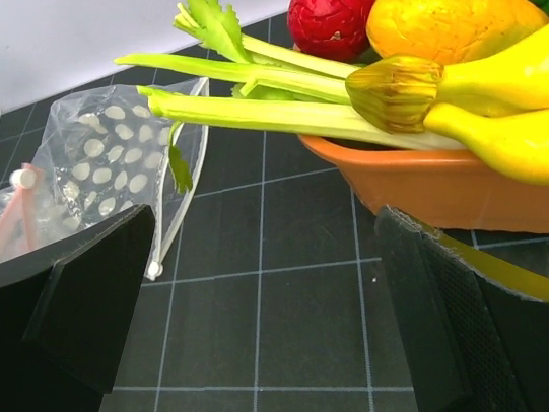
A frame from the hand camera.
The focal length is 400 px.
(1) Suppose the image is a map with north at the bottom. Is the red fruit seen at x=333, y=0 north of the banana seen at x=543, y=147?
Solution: no
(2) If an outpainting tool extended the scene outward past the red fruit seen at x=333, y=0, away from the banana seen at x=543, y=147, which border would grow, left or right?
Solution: left
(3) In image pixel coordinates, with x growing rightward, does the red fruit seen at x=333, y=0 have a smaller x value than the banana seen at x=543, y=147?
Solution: yes
